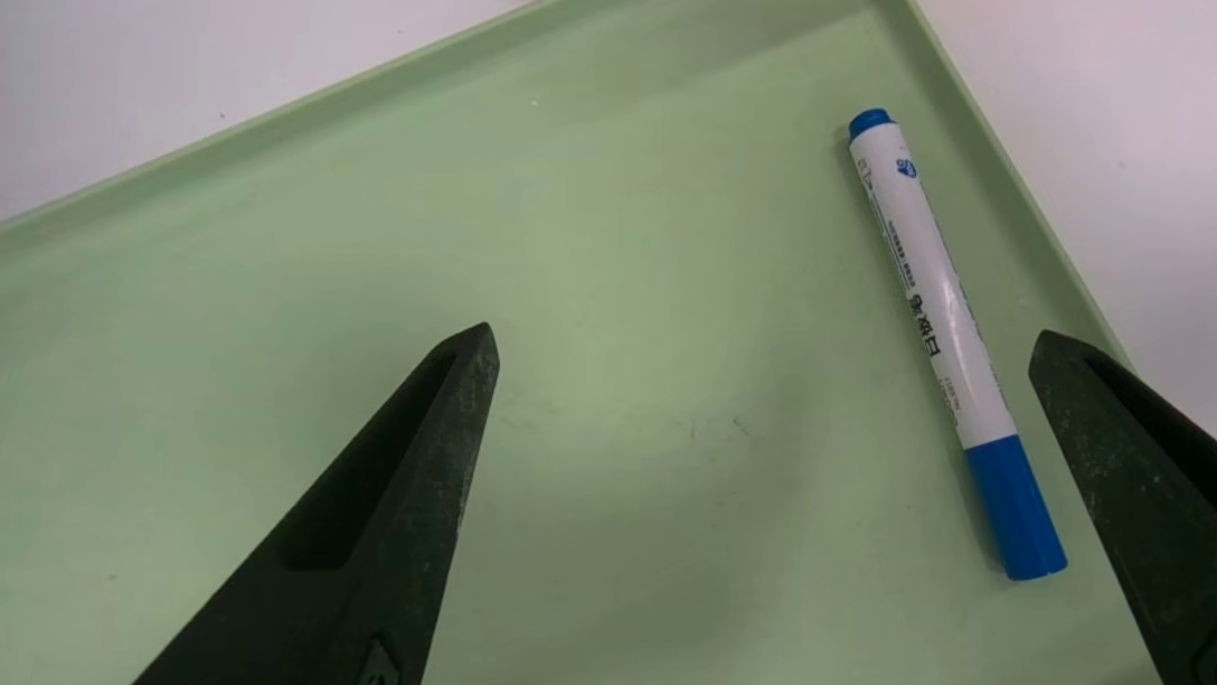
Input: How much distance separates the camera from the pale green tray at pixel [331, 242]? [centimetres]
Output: around 23.2 centimetres
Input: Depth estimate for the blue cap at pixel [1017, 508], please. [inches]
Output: around 7.7 inches
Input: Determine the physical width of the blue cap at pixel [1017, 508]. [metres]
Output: around 0.015 metres
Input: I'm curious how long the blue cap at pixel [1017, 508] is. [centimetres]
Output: around 3.8 centimetres
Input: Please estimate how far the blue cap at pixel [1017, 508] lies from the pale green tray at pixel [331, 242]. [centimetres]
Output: around 22.4 centimetres
